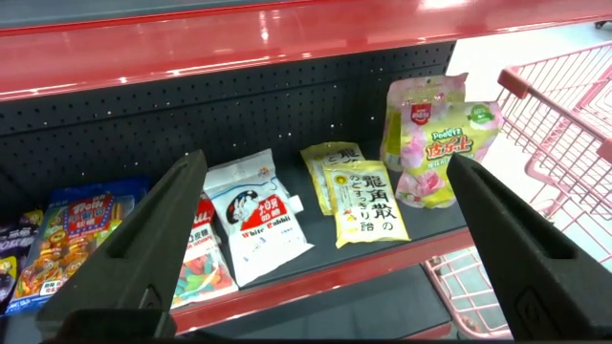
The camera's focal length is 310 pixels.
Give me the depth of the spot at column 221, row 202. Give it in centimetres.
55.3

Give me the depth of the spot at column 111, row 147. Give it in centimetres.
56.8

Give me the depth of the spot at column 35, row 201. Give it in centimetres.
59.0

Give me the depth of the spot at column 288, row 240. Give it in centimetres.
53.2

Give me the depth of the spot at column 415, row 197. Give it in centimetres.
59.2

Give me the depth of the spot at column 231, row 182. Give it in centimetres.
58.1

